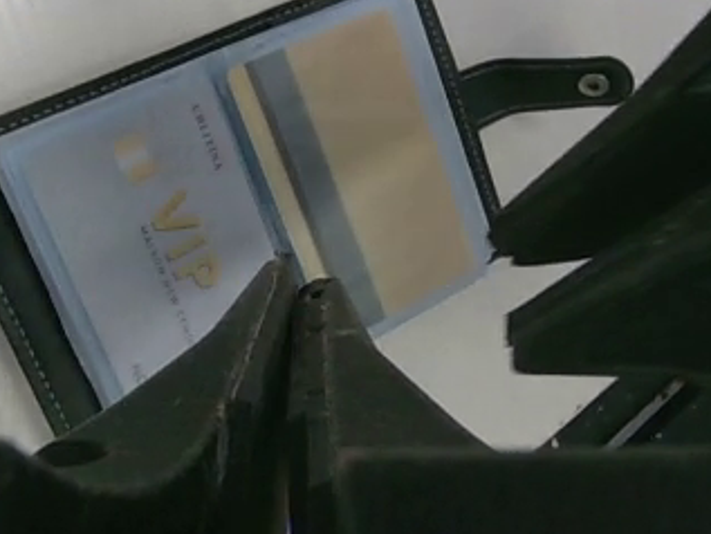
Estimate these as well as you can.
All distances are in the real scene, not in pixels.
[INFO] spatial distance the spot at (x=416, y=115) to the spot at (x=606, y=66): 65 millimeters.
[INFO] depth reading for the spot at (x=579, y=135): 321 millimeters.
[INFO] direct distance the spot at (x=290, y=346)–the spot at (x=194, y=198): 112 millimeters.
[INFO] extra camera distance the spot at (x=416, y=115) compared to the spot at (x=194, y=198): 40 millimeters.
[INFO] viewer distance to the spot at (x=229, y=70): 234 millimeters.
